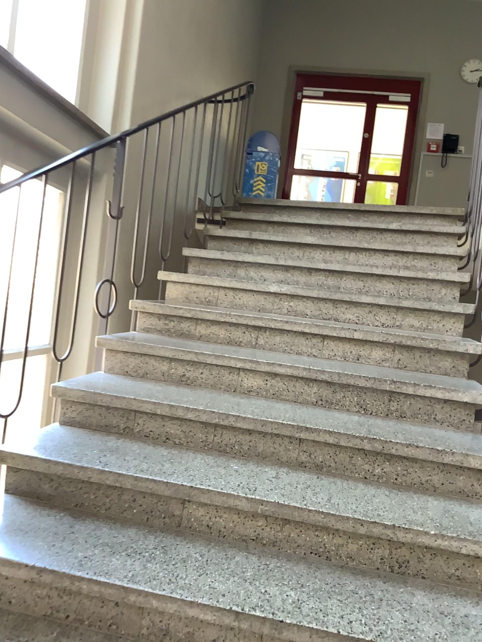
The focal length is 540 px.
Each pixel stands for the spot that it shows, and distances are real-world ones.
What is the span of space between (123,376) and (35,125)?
1.11 meters

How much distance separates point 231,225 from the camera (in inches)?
146

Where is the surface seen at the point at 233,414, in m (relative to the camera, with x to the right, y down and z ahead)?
(-0.02, 0.36, 1.94)

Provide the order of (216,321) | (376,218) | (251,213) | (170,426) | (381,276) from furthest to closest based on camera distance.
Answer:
(251,213)
(376,218)
(381,276)
(216,321)
(170,426)

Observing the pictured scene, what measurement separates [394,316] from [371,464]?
0.96m

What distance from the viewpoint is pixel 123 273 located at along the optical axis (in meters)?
2.73

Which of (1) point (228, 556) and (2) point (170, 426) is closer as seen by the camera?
(1) point (228, 556)

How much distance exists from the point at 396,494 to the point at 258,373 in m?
0.74

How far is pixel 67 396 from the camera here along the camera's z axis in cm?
202

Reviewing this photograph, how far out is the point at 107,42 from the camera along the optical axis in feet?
9.68

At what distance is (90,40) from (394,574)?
114 inches

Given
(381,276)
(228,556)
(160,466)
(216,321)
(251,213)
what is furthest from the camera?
(251,213)

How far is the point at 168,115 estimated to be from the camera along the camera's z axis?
9.56ft

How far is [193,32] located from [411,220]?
2.19 meters

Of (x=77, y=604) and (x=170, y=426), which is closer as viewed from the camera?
(x=77, y=604)

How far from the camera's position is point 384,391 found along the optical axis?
2094 mm

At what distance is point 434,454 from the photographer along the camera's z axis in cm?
177

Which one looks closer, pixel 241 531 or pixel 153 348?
pixel 241 531

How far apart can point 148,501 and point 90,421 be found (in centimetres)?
50

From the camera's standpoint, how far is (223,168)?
382 centimetres

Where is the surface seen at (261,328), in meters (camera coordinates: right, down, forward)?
(0.10, 0.07, 2.58)

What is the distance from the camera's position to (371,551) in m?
1.53

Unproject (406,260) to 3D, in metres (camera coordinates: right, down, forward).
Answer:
(0.95, -0.30, 3.06)
